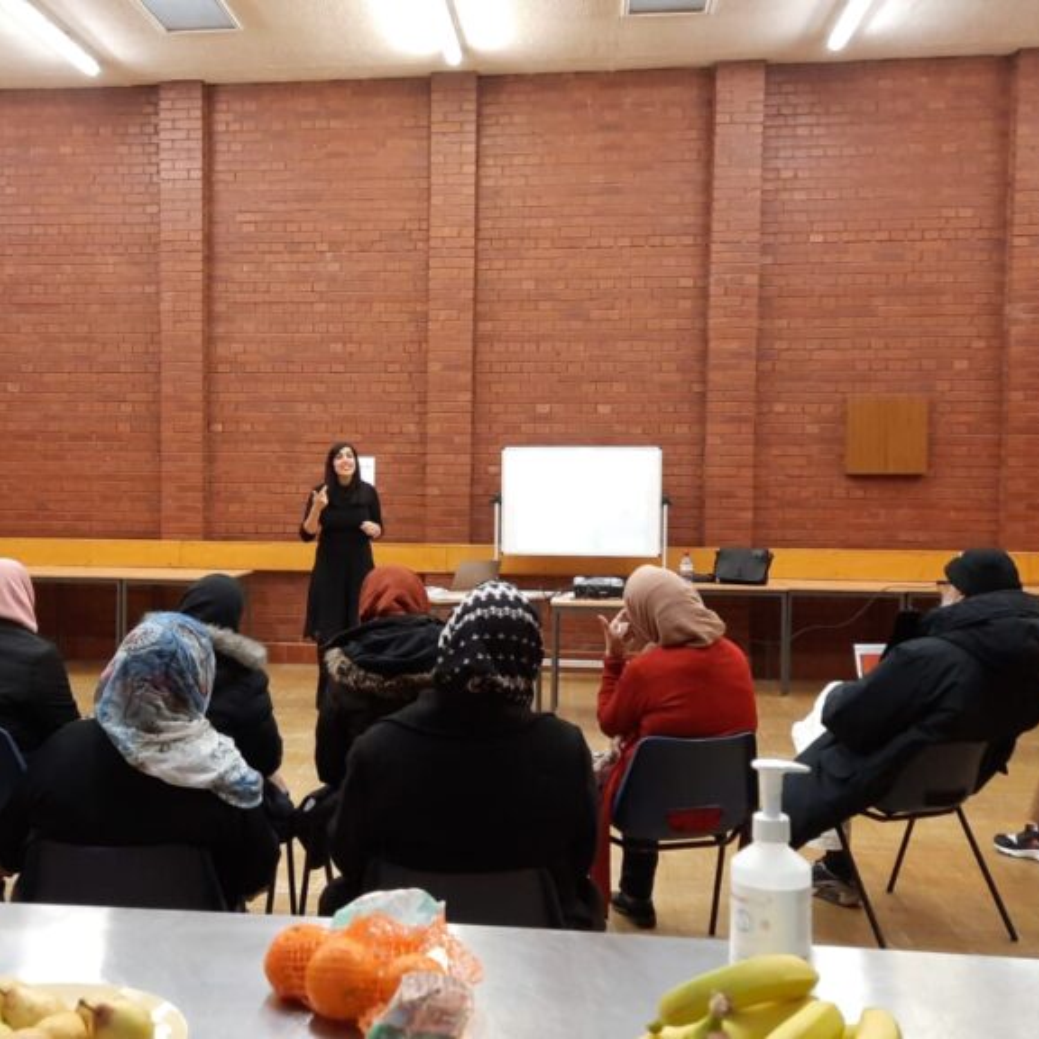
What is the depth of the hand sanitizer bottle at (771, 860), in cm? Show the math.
Endpoints: (770, 758), (770, 955)
Actual size ≈ 20.5 cm
Apparent size = 955 - 758 = 197 px
Focal length ≈ 1200 px
Depth = focal length * actual size / apparent size = 1200 * 20.5 / 197 = 124.9 cm
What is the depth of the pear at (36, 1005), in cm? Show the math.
Endpoints: (0, 1008), (64, 1008)
Actual size ≈ 6.0 cm
Apparent size = 64 - 0 = 64 px
Depth = focal length * actual size / apparent size = 1200 * 6.0 / 64 = 112.5 cm
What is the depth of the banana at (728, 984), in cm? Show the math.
Endpoints: (658, 1007), (817, 974)
Actual size ≈ 14.5 cm
Apparent size = sqrt((817 - 658)^2 + (1007 - 974)^2) = 162 px
Depth = focal length * actual size / apparent size = 1200 * 14.5 / 162 = 107.4 cm
